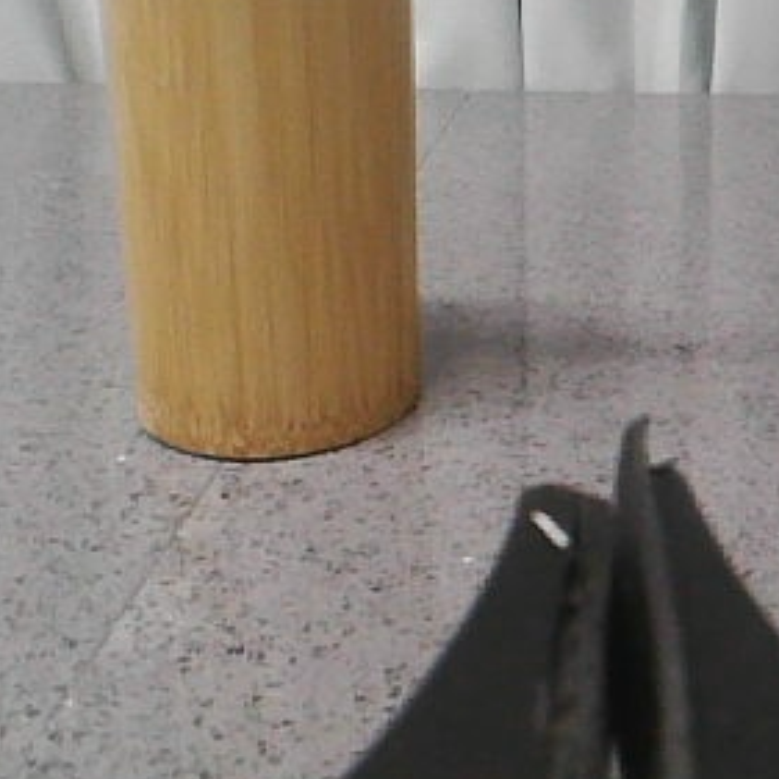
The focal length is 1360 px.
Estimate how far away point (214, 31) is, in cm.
33.2
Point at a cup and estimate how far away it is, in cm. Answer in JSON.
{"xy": [261, 54], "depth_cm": 33.5}
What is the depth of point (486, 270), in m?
0.510
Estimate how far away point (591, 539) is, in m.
0.100
